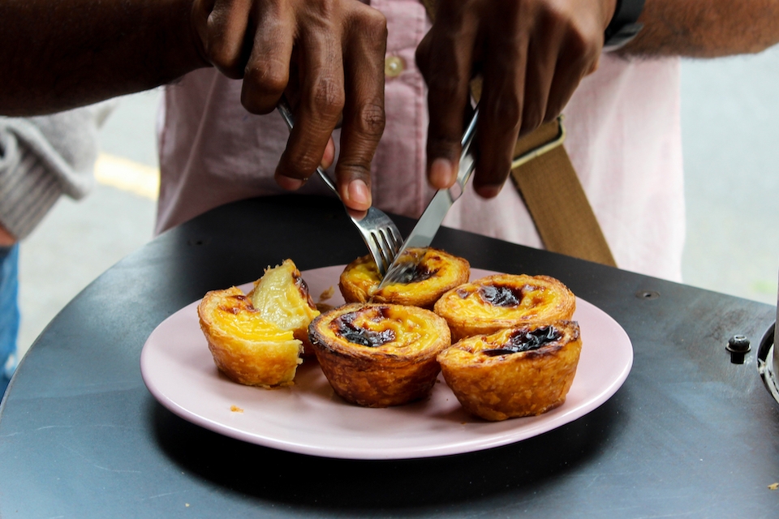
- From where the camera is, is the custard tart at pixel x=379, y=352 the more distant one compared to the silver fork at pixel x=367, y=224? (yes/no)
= No
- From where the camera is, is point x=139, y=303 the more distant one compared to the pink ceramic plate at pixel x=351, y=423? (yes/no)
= Yes
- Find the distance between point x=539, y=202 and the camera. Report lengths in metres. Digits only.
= 0.895
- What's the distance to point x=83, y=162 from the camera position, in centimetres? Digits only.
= 106.2
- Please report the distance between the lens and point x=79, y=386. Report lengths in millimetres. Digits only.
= 649
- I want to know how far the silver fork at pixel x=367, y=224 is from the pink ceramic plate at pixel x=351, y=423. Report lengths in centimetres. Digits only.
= 16.1
